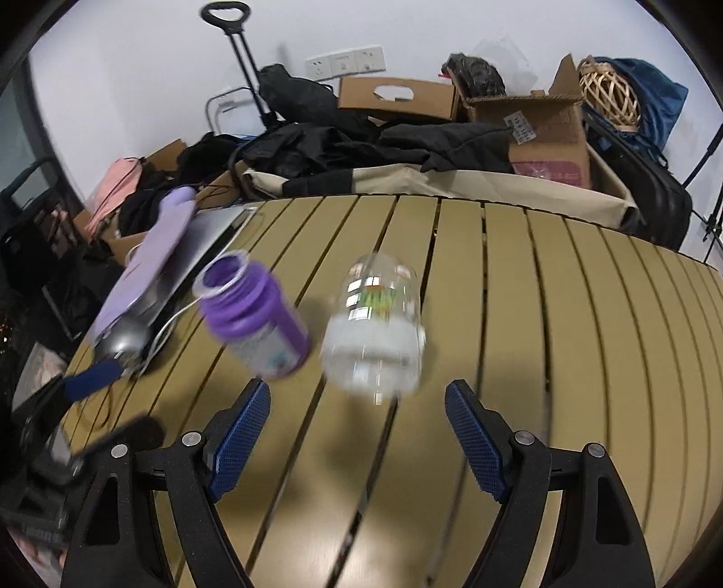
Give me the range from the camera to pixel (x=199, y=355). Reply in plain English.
The range from the camera to pixel (x=199, y=355) is 25.4 centimeters.

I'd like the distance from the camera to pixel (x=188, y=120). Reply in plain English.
The z-distance from the camera to pixel (x=188, y=120) is 84.0 centimeters.

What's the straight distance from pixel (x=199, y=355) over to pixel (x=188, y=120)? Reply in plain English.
A string stretched from pixel (x=199, y=355) to pixel (x=188, y=120) would measure 117.8 centimeters.

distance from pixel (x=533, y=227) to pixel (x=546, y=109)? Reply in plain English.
The actual distance between pixel (x=533, y=227) and pixel (x=546, y=109) is close to 27.0 centimeters.

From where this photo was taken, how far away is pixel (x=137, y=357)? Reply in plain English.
Along the camera's viewing axis, pixel (x=137, y=357) is 22.8 centimeters out.

